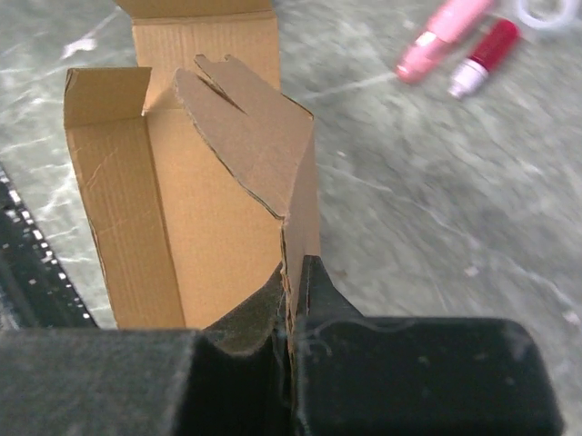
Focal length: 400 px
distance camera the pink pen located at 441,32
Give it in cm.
26.8
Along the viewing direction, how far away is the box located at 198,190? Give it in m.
0.248
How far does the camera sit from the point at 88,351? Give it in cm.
3.4
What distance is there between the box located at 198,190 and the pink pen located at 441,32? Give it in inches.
7.8
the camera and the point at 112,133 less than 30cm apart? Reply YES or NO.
YES.
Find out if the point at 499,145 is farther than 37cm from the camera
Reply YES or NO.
NO.
